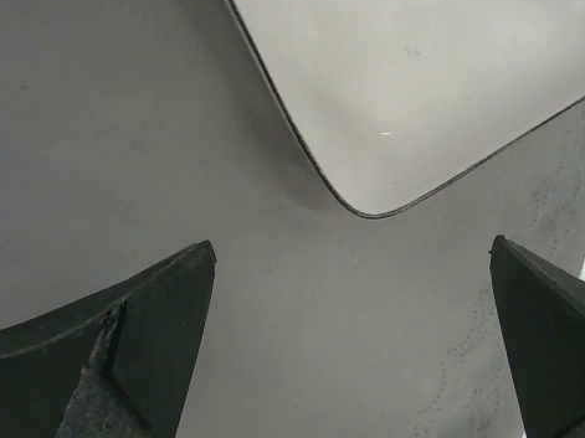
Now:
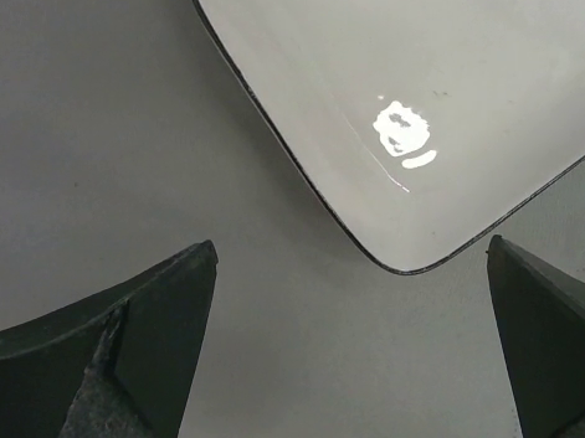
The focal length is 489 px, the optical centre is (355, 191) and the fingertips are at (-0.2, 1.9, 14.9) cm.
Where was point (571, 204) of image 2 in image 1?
[511, 176]
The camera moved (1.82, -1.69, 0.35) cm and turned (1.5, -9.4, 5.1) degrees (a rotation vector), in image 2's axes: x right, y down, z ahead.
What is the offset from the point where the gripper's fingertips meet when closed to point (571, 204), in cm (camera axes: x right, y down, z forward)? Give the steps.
In image 1: (511, 176)
Lens distortion: small
With the camera's turn undone = (511, 176) rotated by (-1.5, 9.4, -5.1) degrees = (603, 170)
Disparity in y = 170 - 204 = -34 px
Pixels from centre = 170 - 191 = -21 px
Depth = (focal length * move down - pixels from centre * move ahead) / disparity = (489 * (-1.69) - (-21) * 0.35) / (-34) = (-826.41 - (-7.35)) / (-34) = -819.06 / (-34) = 24.1 cm
Right of the camera ≈ 10.8 cm
Down from the camera ≈ 0.6 cm
Offset = (right, down, depth) - fingertips = (10.8, 0.6, 24.1) - (-0.2, 1.9, 14.9) = (11.0, -1.3, 9.2) cm
Between the fingers? no
